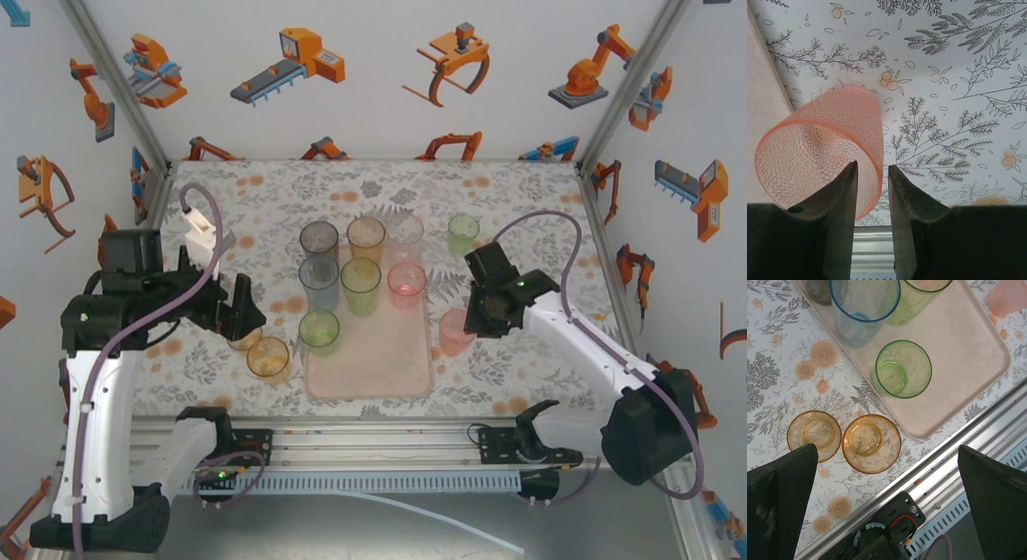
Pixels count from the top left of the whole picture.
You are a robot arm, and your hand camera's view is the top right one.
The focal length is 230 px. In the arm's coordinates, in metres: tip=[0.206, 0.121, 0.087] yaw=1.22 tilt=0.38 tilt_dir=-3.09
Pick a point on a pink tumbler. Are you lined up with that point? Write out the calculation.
Pink tumbler: at (818, 154)
Going straight down, the gripper lands at: (886, 118)
Error right in the picture ≈ -0.055 m
Error up in the picture ≈ -0.021 m
Picture right, in the arm's axes = (cos(yaw), sin(yaw)) = (cos(1.22), sin(1.22)) = (0.344, 0.939)
Picture up, in the arm's axes = (-sin(yaw), cos(yaw)) = (-0.939, 0.344)
Move = error right × picture right + error up × picture up = -0.055 × (0.344, 0.939) + (-0.021) × (-0.939, 0.344) = (0.001, -0.059) m
New position = tip + move = (0.206, 0.121) + (0.001, -0.059) = (0.207, 0.062) m
Distance to move = √(0.001² + (-0.059)²) = 0.059 m
Lined up (within 0.02 m)? 0.059 ≥ 0.02, so no
